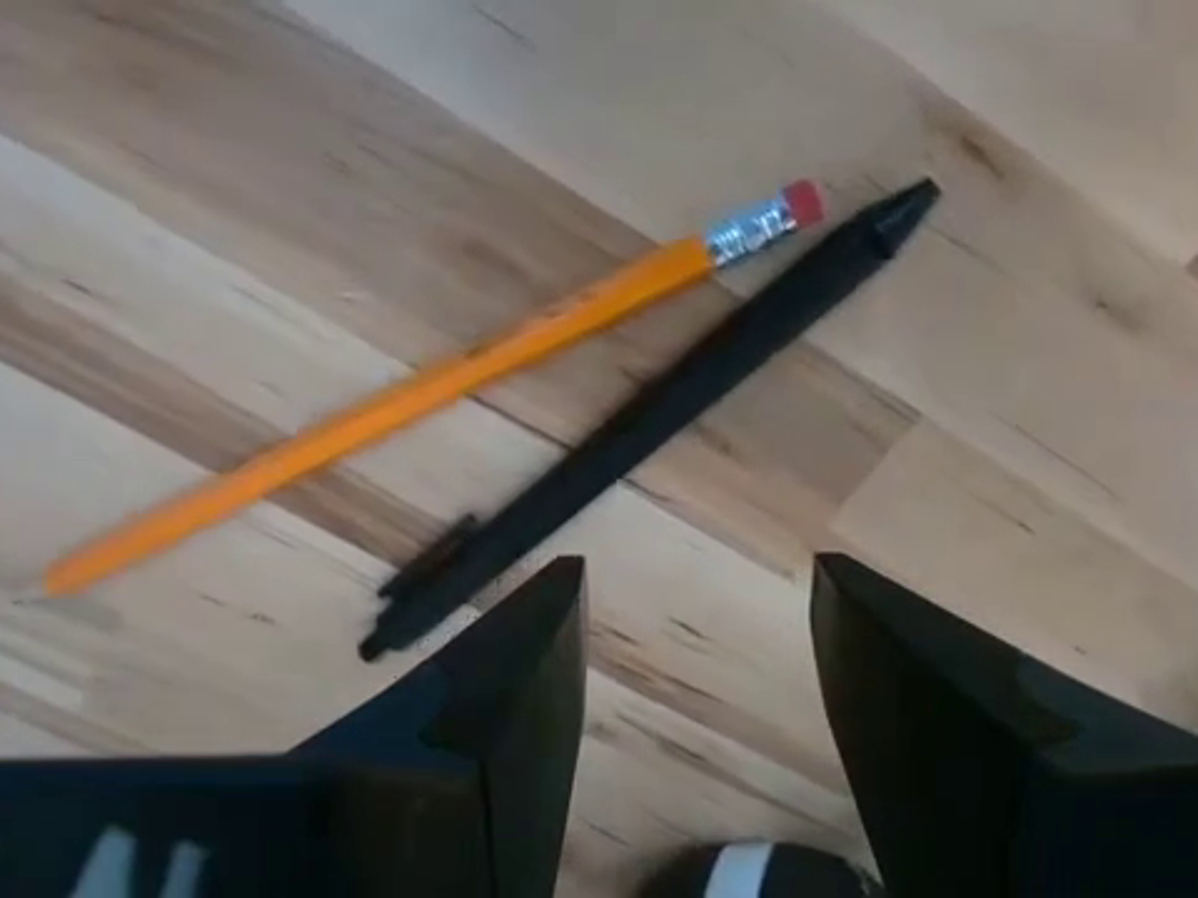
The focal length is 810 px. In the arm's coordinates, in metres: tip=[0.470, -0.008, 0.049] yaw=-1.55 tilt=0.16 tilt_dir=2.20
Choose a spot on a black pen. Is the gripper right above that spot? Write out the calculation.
Black pen: at (475, 550)
Spot straight below the gripper: (723, 443)
Offset right in the picture ≈ -0.049 m
Offset up in the picture ≈ -0.027 m
Picture right, in the arm's axes = (cos(yaw), sin(yaw)) = (cos(-1.55), sin(-1.55)) = (0.021, -1.000)
Picture up, in the arm's axes = (-sin(yaw), cos(yaw)) = (1.000, 0.021)
Move = offset right · picture right + offset up · picture up = -0.049 · (0.021, -1.000) + (-0.027) · (1.000, 0.021) = (-0.028, 0.048) m
Target = tip + move = (0.470, -0.008) + (-0.028, 0.048) = (0.442, 0.040) m
Distance to move = √((-0.028)² + 0.048²) = 0.056 m
Lined up (within 0.02 m)? 0.056 ≥ 0.02, so no
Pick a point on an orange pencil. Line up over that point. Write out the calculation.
Orange pencil: at (685, 260)
Spot straight below the gripper: (723, 443)
Offset right in the picture ≈ -0.007 m
Offset up in the picture ≈ 0.033 m
Picture right, in the arm's axes = (cos(yaw), sin(yaw)) = (cos(-1.55), sin(-1.55)) = (0.021, -1.000)
Picture up, in the arm's axes = (-sin(yaw), cos(yaw)) = (1.000, 0.021)
Move = offset right · picture right + offset up · picture up = -0.007 · (0.021, -1.000) + 0.033 · (1.000, 0.021) = (0.033, 0.008) m
Target = tip + move = (0.470, -0.008) + (0.033, 0.008) = (0.503, 0.000) m
Distance to move = √(0.033² + 0.008²) = 0.034 m
Lined up before the move (within 0.02 m)? 0.034 ≥ 0.02, so no
